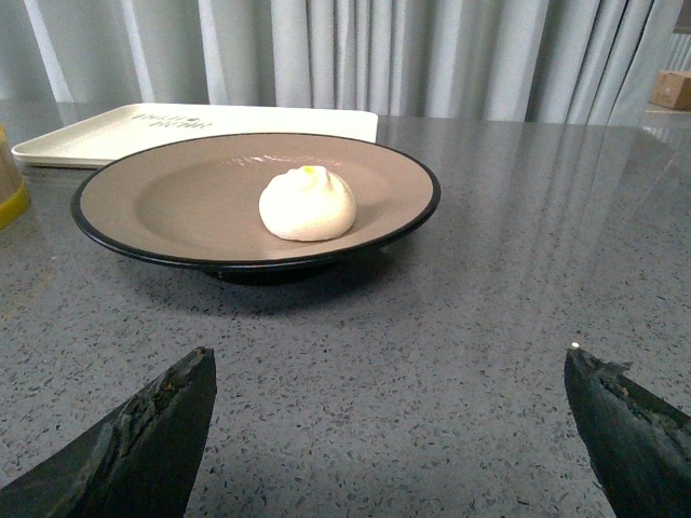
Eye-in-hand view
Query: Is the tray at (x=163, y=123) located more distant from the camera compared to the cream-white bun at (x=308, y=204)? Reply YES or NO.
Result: YES.
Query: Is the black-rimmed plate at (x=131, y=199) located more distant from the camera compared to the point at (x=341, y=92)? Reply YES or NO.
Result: NO.
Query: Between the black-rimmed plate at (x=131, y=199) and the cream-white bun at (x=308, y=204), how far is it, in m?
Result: Straight line: 0.113 m.
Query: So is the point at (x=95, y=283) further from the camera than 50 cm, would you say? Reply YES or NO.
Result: NO.
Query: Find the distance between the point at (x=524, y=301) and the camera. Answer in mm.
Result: It's roughly 252 mm from the lens.
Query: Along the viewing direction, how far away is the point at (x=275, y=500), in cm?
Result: I'd say 14.7 cm.
